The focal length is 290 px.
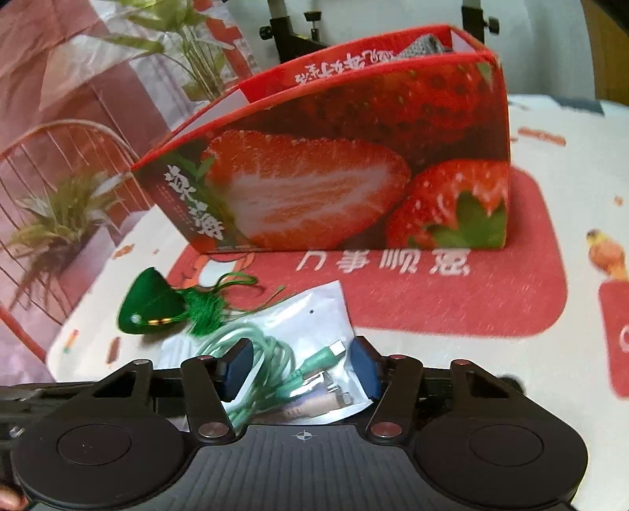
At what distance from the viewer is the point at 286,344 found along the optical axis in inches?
5.90

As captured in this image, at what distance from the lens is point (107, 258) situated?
0.478 m

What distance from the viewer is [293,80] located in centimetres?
32.8

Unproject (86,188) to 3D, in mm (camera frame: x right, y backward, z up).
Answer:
(-398, -422, 161)

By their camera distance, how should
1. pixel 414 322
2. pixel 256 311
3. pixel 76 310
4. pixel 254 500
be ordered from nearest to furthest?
pixel 254 500, pixel 414 322, pixel 256 311, pixel 76 310

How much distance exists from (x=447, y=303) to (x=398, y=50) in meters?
0.287

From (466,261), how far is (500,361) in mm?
74

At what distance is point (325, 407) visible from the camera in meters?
0.124

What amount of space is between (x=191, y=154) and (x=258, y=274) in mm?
118

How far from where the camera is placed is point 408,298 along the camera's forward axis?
0.178m

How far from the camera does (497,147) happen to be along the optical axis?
115 millimetres

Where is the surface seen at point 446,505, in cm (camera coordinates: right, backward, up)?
(2.5, -3.3, -3.9)

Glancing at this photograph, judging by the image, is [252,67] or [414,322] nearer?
[414,322]

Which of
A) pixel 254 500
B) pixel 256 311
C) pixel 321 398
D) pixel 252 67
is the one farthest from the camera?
pixel 252 67

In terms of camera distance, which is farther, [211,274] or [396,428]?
[211,274]

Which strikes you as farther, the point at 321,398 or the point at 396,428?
the point at 321,398

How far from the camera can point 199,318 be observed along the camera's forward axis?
24.3 centimetres

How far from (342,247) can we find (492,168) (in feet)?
0.422

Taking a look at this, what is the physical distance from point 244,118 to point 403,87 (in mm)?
96

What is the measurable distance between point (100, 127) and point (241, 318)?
1.673 ft

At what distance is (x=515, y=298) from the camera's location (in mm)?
142

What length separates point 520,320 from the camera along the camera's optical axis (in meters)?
0.132

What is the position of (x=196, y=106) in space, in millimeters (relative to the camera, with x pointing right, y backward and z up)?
(-253, -602, 412)
